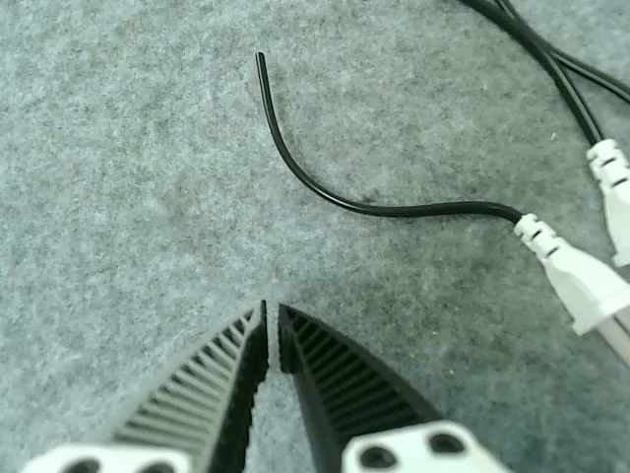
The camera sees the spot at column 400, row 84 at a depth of 16 cm.
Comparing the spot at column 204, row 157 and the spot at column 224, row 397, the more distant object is the spot at column 204, row 157.
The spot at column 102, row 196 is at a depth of 16 cm.
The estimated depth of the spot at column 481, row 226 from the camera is 14 cm.
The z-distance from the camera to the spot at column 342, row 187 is 15 cm.
